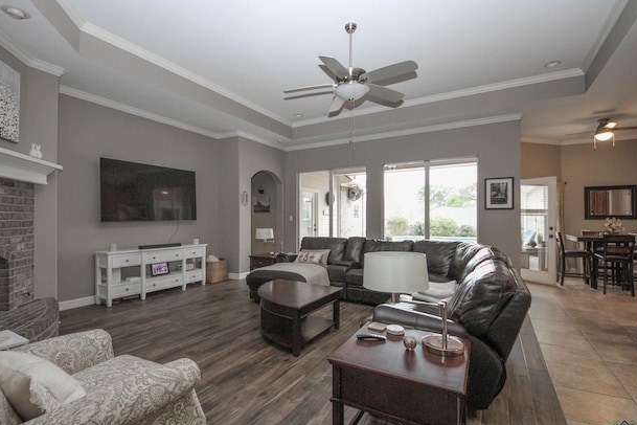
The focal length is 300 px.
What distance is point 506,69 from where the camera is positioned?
417 cm

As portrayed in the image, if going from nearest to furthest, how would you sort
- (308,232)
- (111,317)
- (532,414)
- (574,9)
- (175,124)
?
1. (532,414)
2. (574,9)
3. (111,317)
4. (175,124)
5. (308,232)

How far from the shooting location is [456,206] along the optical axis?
566 cm

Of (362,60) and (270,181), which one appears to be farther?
(270,181)

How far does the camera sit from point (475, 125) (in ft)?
17.6

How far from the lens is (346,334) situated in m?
3.28

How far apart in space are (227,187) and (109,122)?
2.27 m

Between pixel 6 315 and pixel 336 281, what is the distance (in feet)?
12.1

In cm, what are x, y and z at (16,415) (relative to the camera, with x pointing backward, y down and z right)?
(-102, 70, -105)

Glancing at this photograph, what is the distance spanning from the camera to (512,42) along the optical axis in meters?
3.52

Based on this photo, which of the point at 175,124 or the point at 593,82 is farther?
the point at 175,124

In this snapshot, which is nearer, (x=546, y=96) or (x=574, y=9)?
(x=574, y=9)

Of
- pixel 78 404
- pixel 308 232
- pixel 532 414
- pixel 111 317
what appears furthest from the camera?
pixel 308 232

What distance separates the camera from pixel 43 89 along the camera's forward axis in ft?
10.9

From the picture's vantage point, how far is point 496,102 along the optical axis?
15.3ft

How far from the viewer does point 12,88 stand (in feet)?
9.44

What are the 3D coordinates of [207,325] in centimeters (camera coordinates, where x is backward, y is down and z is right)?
(-351, 132, -131)

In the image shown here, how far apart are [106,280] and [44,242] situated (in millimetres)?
1227

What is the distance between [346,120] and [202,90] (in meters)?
2.71

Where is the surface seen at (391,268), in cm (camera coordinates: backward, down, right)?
(-153, 28, 37)

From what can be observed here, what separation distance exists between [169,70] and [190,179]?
6.94 feet

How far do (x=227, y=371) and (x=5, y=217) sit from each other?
2651 mm

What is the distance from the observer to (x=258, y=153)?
6.55 m
